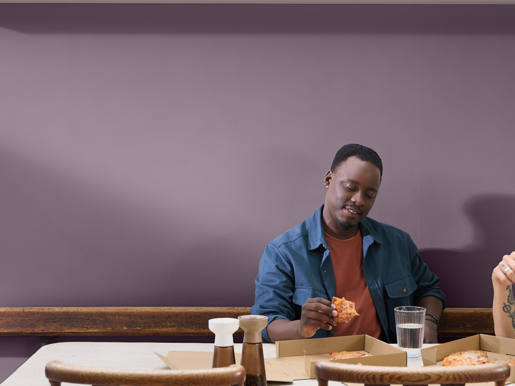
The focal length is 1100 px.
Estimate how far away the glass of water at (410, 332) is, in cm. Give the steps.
Endpoints: (410, 305), (410, 358)
Physical size ~ 14.1 cm
Apparent size = 358 - 305 = 53 px
Distance from the camera = focal length * physical size / apparent size = 1100 * 14.1 / 53 = 292.6 cm
